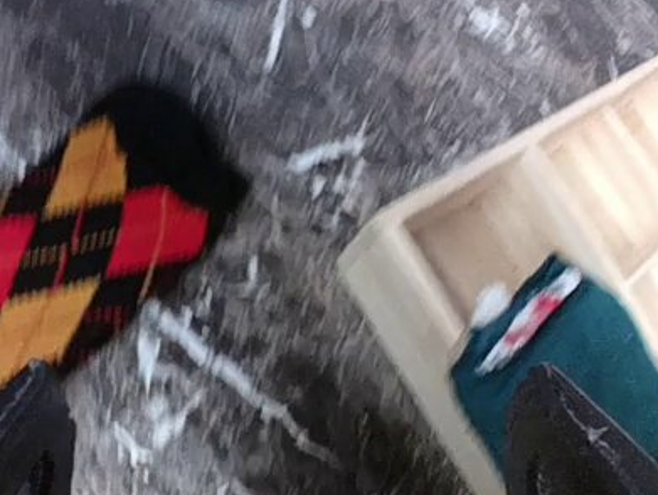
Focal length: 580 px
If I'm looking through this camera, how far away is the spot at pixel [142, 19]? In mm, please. The spot at pixel [142, 19] sits about 262 millimeters away.
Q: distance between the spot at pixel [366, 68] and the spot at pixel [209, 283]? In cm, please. The distance is about 13.7 centimeters.
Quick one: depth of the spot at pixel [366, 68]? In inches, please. Roughly 11.2 inches from the viewpoint.
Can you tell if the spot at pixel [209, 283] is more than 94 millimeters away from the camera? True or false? true
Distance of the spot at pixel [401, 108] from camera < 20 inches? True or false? true
